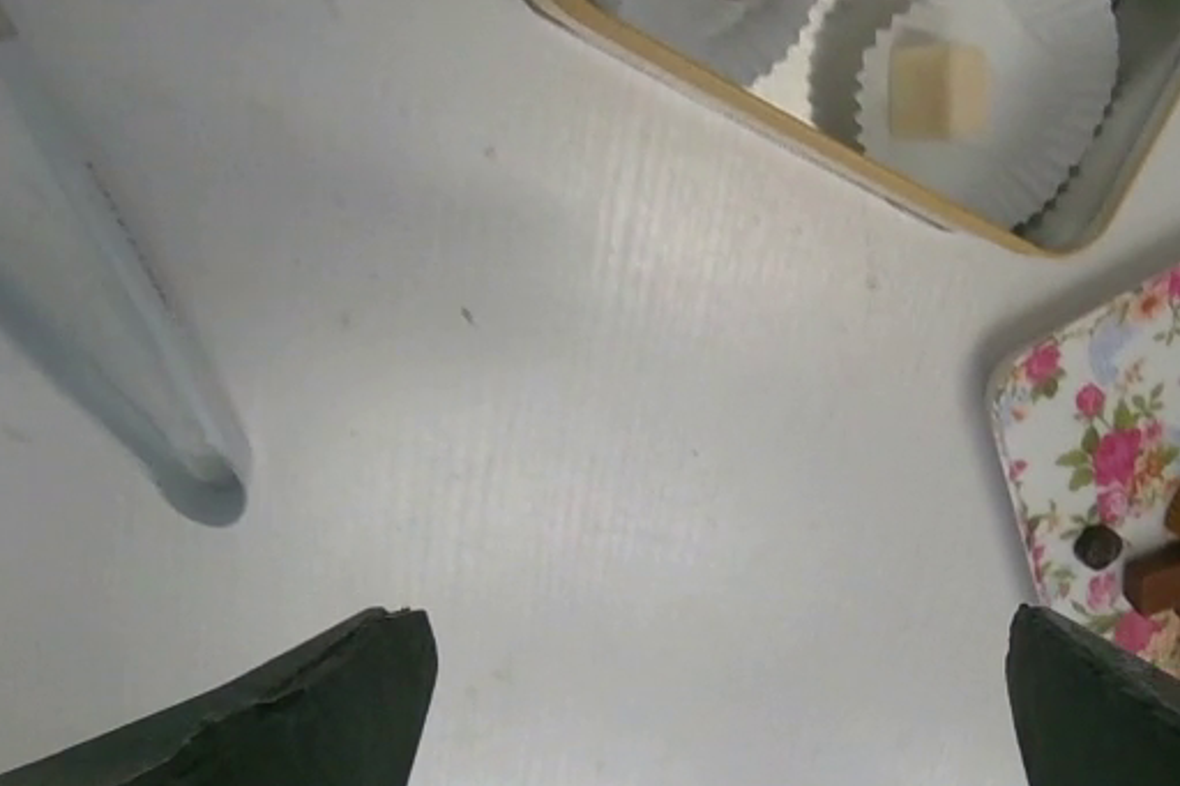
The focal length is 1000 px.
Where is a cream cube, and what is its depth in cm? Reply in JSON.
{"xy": [939, 88], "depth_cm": 28.8}
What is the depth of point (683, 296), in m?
0.321
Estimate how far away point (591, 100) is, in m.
0.289
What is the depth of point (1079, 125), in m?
0.308
